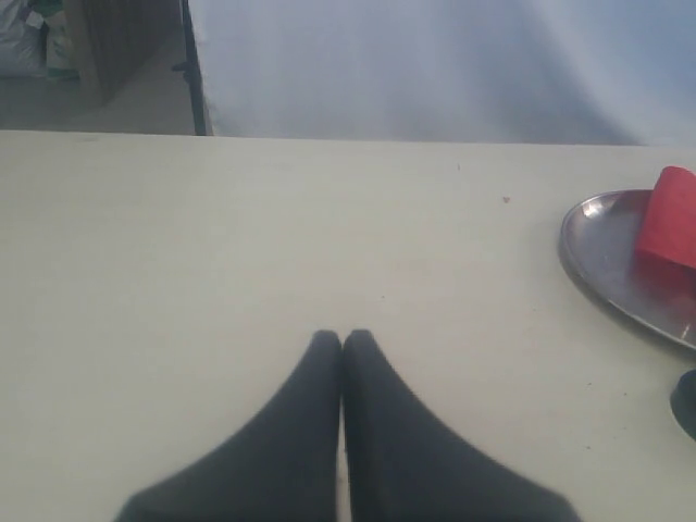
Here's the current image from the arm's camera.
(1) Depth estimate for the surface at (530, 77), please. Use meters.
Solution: About 0.768 m from the camera.
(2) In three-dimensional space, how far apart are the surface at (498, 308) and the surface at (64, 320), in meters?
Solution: It comes to 0.323 m.
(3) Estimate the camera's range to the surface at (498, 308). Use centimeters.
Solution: 41.6 cm from the camera.
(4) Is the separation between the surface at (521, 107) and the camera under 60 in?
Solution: Yes
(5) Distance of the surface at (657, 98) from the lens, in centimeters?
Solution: The surface at (657, 98) sits about 75.2 cm away.
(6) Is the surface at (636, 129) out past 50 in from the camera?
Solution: No
